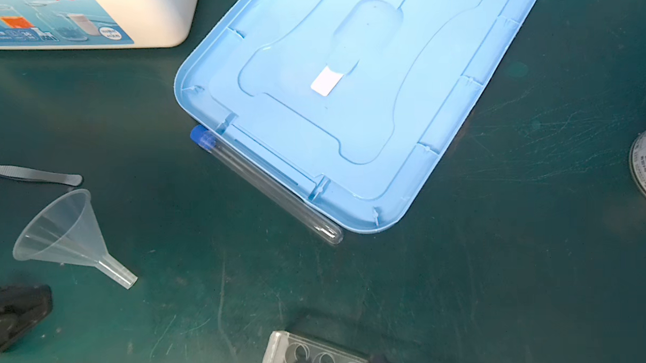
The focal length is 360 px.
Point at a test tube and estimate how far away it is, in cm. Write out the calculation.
Pixel: (327, 230)
Edges: (192, 130), (341, 240)
Size in the image = sqrt((341 - 192)^2 + (240 - 130)^2) = 185 px
Physical size: about 16.0 cm
Depth = focal length * physical size / size in the image = 360 * 16.0 / 185 = 31.1 cm
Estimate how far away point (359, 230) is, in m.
0.276
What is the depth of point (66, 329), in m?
0.281
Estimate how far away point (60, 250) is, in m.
0.273
